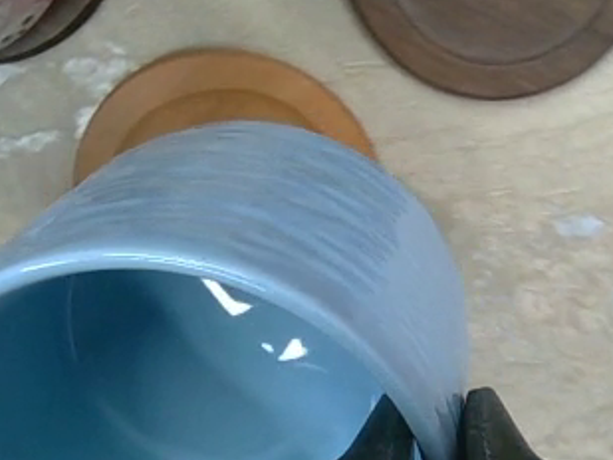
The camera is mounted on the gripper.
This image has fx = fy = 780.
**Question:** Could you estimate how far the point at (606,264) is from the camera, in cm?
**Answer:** about 24.7cm

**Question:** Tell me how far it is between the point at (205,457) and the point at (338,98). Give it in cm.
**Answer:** about 10.9cm

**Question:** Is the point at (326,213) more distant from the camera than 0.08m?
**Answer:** yep

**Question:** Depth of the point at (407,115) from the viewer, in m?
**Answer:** about 0.236m

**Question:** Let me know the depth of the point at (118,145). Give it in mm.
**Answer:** about 242mm

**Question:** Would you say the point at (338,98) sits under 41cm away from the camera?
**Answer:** yep

